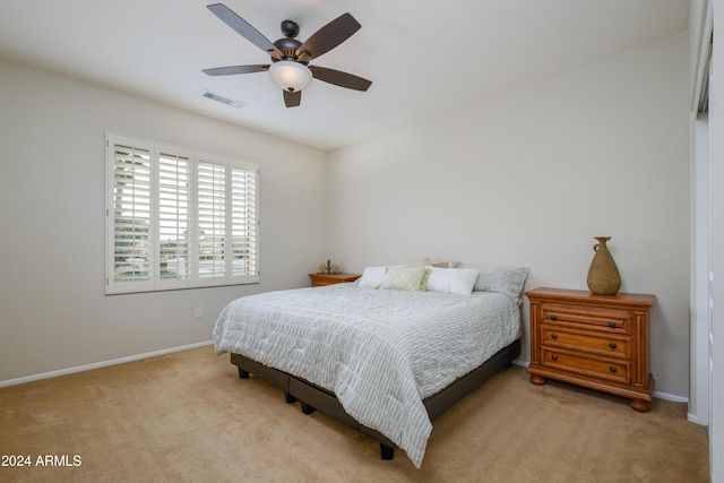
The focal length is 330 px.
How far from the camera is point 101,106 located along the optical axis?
3.42 metres

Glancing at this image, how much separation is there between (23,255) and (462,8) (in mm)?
4173

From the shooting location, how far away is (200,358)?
3.63 meters

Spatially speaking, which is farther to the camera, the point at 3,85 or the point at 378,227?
the point at 378,227

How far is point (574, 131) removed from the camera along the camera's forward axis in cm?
312

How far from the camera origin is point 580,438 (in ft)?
6.76

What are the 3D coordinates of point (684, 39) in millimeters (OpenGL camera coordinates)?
(2509, 1573, -2600)

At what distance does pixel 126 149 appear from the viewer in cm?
356

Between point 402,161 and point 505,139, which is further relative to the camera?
point 402,161

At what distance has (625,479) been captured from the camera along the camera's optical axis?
5.58 feet

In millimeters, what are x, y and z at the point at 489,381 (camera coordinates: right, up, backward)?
(1127, -1243, -2965)

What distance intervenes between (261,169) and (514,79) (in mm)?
3288

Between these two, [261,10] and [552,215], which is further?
[552,215]

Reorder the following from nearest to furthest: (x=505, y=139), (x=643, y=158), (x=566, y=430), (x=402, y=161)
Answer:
(x=566, y=430) < (x=643, y=158) < (x=505, y=139) < (x=402, y=161)

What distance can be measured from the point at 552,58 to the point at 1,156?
4893mm

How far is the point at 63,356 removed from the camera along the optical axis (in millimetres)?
3176

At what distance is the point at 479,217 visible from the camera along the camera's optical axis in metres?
3.75

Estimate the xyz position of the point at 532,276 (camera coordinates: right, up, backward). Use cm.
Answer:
(170, -35, -335)

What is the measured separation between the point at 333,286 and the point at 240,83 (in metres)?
2.37

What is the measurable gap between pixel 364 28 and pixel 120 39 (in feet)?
6.35

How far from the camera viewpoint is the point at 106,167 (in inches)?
135

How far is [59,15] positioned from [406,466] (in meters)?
3.76

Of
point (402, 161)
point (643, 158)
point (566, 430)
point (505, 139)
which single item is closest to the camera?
point (566, 430)
